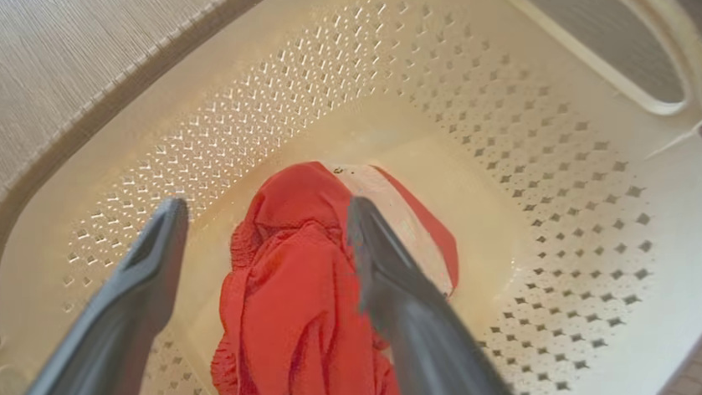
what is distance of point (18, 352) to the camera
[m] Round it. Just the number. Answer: 0.17
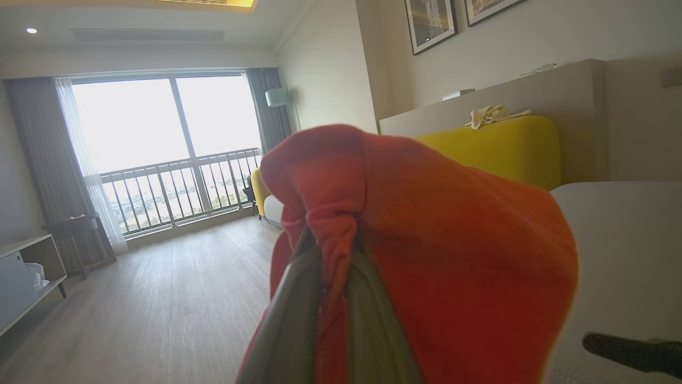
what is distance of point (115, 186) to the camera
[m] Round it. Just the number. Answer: 2.85
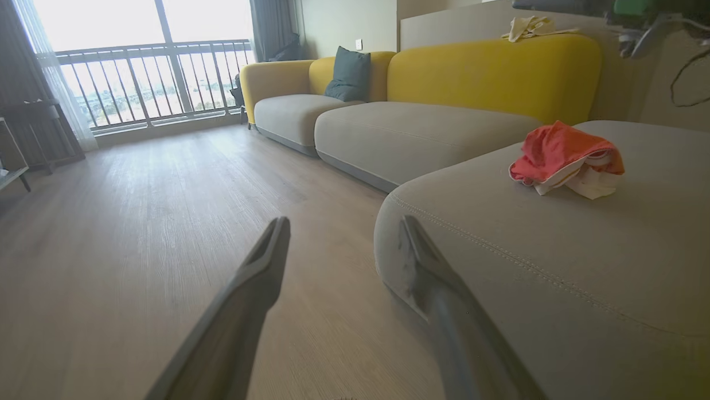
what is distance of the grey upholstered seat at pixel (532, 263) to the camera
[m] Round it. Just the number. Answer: 0.40
